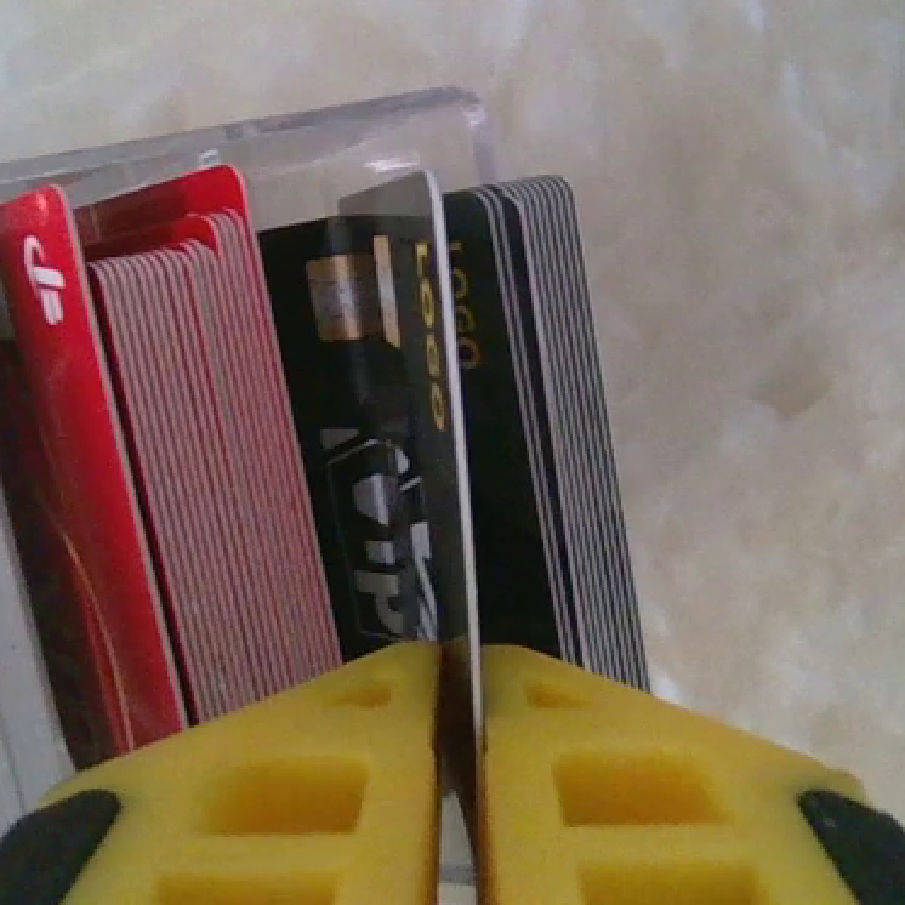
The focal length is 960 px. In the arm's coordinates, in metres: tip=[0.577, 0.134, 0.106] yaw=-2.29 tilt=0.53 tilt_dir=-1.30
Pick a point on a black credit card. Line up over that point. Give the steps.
Black credit card: at (396, 445)
Going straight down, the gripper lands at: (395, 614)
Offset right in the picture ≈ 0.000 m
Offset up in the picture ≈ 0.021 m
Picture right, in the arm's axes = (cos(yaw), sin(yaw)) = (cos(-2.29), sin(-2.29)) = (-0.659, -0.752)
Picture up, in the arm's axes = (-sin(yaw), cos(yaw)) = (0.752, -0.659)
Move = offset right × picture right + offset up × picture up = 0.000 × (-0.659, -0.752) + 0.021 × (0.752, -0.659) = (0.016, -0.014) m
New position = tip + move = (0.577, 0.134) + (0.016, -0.014) = (0.593, 0.120) m
Length of the move = √(0.016² + (-0.014)²) = 0.021 m
Already lined up (within 0.02 m)? 0.021 ≥ 0.02, so no
